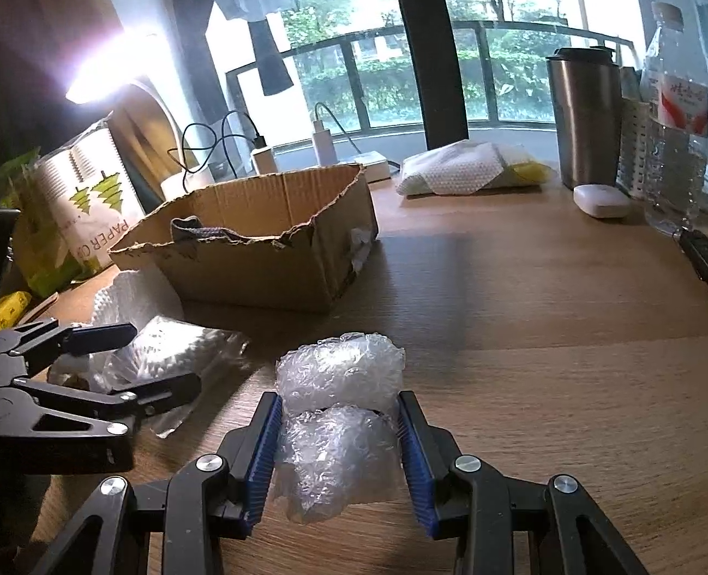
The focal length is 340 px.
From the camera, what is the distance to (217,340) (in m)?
0.205

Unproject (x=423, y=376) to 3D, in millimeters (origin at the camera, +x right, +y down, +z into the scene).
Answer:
(38, 48, 175)

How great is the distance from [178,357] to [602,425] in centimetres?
24.3

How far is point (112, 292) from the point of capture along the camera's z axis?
8.89 inches

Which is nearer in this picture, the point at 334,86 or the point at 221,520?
the point at 221,520

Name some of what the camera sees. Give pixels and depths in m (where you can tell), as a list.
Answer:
- white case (601,201): 0.250 m
- paper cup pack (86,201): 0.375 m
- water bottle (678,119)
- wooden table (561,364): 0.156 m
- steel tumbler (588,119): 0.260 m

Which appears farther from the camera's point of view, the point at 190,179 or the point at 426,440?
the point at 190,179

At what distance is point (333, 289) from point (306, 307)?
0.076 feet

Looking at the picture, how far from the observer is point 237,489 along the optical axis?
6.4 cm

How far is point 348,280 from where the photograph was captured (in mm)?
256

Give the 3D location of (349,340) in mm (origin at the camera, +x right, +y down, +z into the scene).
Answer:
(-2, 19, 119)

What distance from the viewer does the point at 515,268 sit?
0.232 meters

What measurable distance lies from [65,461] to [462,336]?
0.688ft

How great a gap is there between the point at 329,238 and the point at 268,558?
0.611 ft

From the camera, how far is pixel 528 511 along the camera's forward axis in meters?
0.057

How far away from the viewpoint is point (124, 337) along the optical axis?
19.7 cm

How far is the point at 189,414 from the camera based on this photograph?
0.597ft

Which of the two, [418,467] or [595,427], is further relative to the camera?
[595,427]
